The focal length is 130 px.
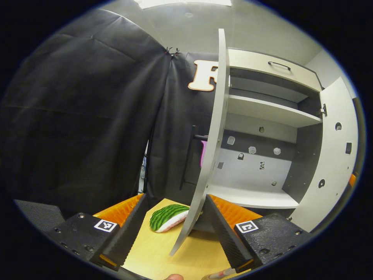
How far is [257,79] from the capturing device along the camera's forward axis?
1.469 ft

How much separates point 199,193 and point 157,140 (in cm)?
64.9

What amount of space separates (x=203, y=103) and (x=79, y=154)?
0.756m

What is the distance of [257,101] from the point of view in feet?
1.321

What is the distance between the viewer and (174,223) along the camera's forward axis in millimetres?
494

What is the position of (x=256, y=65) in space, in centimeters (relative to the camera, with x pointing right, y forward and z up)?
(30.6, 37.2, 36.0)

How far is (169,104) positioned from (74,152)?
26.59 inches

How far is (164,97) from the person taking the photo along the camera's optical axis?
0.814 metres

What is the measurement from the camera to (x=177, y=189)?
0.844 m

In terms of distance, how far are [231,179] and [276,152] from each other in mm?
317

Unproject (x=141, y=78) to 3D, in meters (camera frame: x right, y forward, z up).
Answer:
(-0.251, 0.598, 0.407)

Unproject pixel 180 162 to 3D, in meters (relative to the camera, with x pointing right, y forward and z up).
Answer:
(-0.043, 0.830, -0.176)

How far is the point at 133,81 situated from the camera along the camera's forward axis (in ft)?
1.820

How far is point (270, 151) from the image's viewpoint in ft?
1.895

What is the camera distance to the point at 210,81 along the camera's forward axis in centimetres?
74.2

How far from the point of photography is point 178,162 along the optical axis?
833 millimetres

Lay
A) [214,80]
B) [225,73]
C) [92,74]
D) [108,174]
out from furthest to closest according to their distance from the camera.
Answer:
[214,80] → [108,174] → [92,74] → [225,73]

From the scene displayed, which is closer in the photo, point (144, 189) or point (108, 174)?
point (108, 174)

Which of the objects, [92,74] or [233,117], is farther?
[233,117]

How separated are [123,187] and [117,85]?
62.9 cm

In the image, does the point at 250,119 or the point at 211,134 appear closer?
the point at 211,134

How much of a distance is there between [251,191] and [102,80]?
91.9 centimetres

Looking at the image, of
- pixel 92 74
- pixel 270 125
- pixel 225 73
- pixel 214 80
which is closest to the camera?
pixel 225 73
